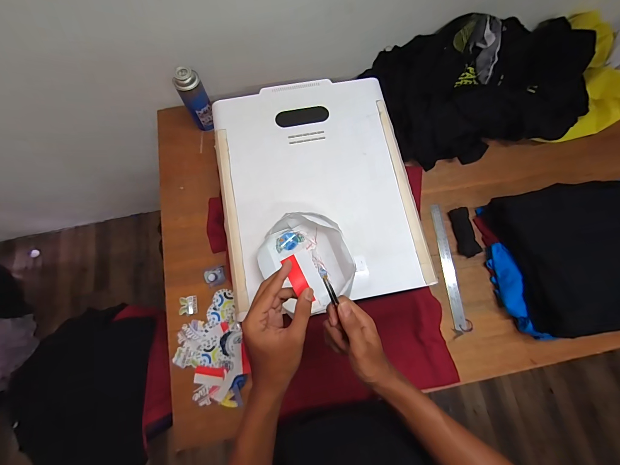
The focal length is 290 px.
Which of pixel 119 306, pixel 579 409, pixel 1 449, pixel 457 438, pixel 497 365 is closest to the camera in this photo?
pixel 457 438

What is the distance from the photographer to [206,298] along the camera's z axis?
698mm

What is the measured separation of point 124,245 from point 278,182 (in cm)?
130.9

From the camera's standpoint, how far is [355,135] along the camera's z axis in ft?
2.103

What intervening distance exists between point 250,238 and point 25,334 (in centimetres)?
165.9

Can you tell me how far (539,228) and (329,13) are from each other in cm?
82.5

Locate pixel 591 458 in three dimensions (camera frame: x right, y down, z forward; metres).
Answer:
(1.270, 1.019, 1.287)

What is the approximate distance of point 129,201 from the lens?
5.079 feet

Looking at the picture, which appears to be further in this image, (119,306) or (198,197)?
(119,306)

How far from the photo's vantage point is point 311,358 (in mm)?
693

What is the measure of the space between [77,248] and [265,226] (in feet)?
4.972

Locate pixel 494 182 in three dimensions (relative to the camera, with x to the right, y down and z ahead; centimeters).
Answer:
(51.2, -13.8, 79.3)

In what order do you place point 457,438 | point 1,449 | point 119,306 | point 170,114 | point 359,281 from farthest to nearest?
1. point 1,449
2. point 119,306
3. point 170,114
4. point 359,281
5. point 457,438

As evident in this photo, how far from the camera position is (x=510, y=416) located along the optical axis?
4.383 feet

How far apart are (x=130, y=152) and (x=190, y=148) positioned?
35.78 inches

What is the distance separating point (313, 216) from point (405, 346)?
0.377m

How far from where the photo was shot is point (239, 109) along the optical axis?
0.651 metres

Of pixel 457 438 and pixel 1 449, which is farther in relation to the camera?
pixel 1 449

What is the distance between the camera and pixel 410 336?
0.652 metres

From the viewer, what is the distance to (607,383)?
1.363 m

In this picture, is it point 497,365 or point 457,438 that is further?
point 497,365

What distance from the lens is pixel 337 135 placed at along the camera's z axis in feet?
2.101

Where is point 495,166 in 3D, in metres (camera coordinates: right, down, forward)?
(0.526, -0.186, 0.810)
